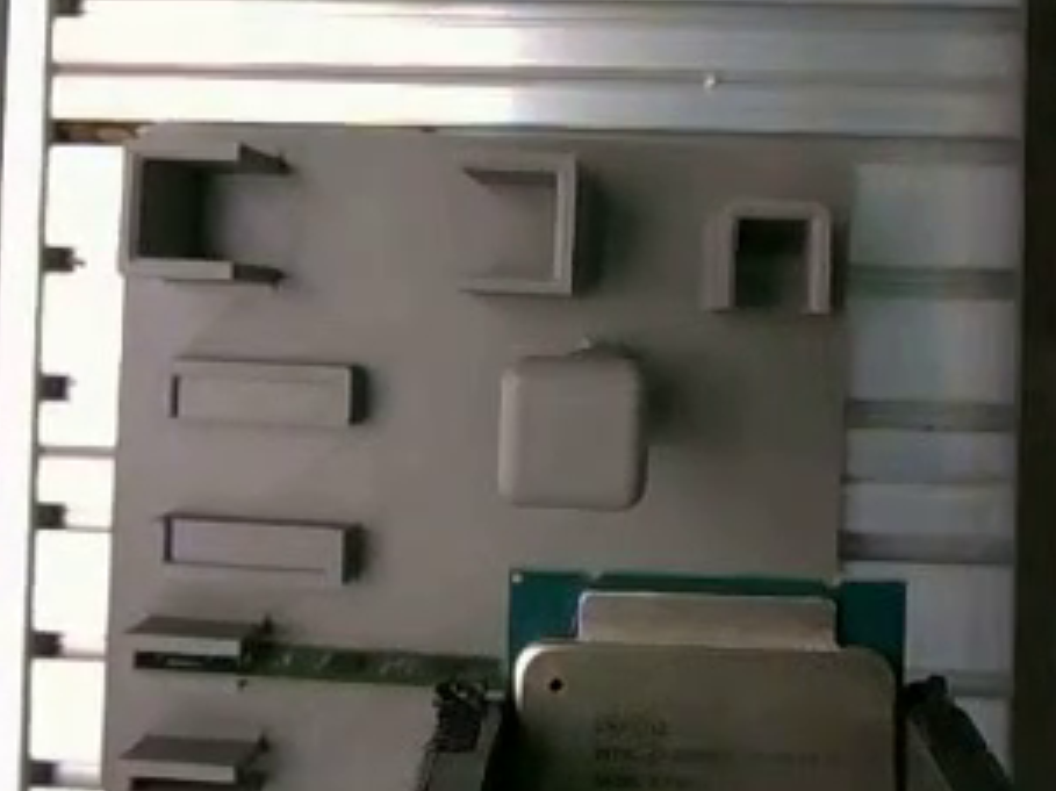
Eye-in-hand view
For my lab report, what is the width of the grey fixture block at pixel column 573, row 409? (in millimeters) ~29 mm
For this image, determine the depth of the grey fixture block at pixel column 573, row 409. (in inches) ~10.7 in
